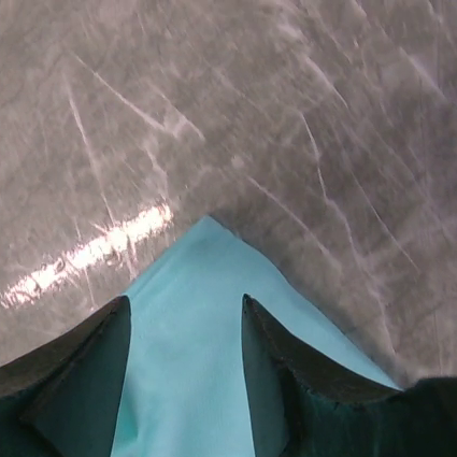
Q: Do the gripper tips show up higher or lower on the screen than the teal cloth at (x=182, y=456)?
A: higher
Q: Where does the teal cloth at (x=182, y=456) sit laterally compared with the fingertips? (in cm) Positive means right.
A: -0.3
